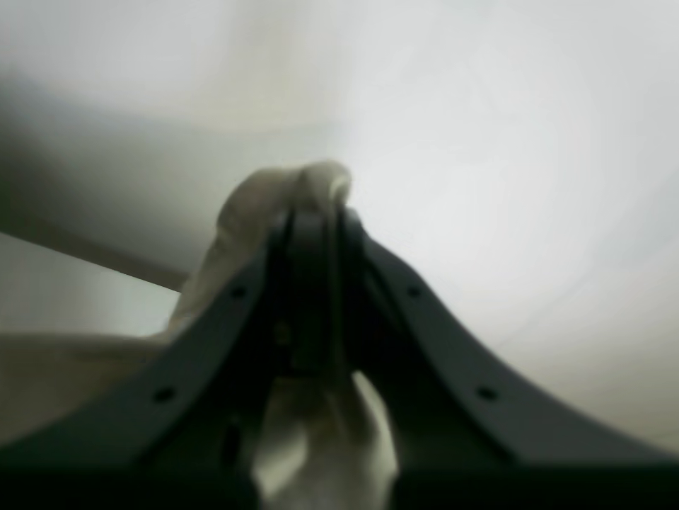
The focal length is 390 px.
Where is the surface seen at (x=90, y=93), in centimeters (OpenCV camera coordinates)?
(-27.5, -17.7, 41.6)

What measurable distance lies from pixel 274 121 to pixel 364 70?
0.370ft

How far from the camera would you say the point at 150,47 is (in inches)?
15.00

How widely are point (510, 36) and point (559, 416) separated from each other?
41.0 centimetres

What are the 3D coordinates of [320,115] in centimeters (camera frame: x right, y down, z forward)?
(-2.1, -15.4, 42.8)

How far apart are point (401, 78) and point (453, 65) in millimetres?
51

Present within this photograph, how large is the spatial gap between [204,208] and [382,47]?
11.92 inches

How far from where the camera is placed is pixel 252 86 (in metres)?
0.406

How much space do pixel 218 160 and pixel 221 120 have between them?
0.053m

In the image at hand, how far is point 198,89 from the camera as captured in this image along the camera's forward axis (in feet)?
1.346

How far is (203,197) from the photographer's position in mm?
511

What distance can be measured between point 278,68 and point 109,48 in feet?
0.561

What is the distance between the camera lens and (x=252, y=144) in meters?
0.454

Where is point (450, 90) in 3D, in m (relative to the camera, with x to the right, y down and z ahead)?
(0.115, -0.171, 0.406)

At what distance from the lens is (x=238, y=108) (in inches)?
16.66

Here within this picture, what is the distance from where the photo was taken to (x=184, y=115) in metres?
0.430

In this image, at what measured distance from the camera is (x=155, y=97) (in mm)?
416

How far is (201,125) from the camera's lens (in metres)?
0.439
